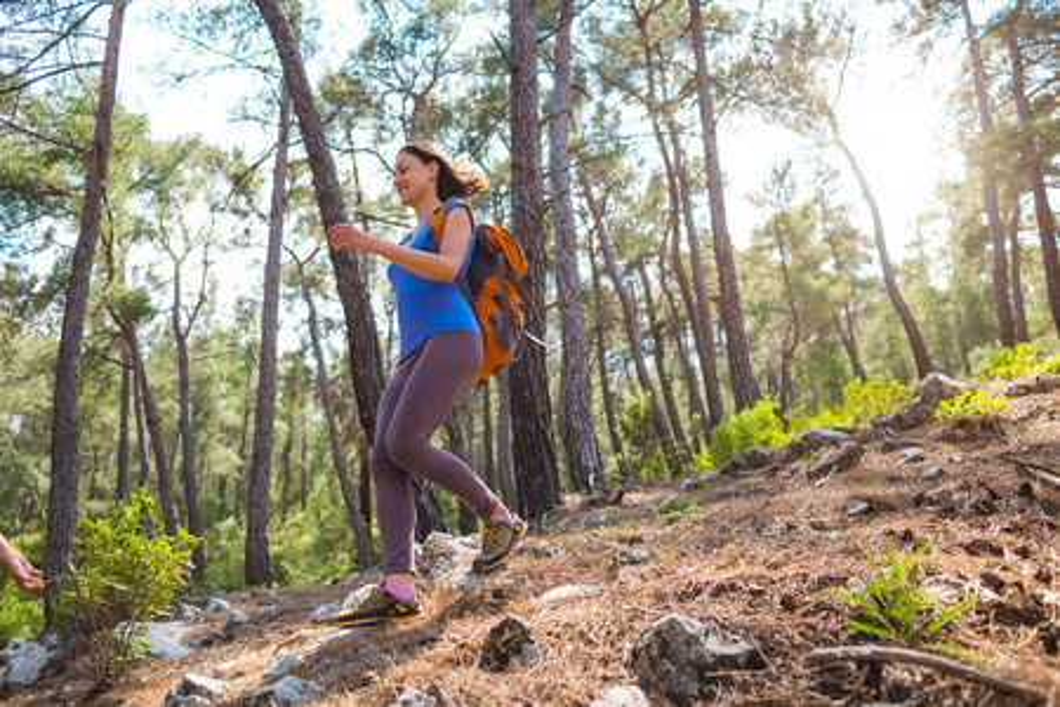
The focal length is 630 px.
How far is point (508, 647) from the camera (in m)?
1.792
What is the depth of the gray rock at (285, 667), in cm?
232.2
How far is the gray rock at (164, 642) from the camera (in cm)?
382.0
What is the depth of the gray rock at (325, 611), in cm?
339.5
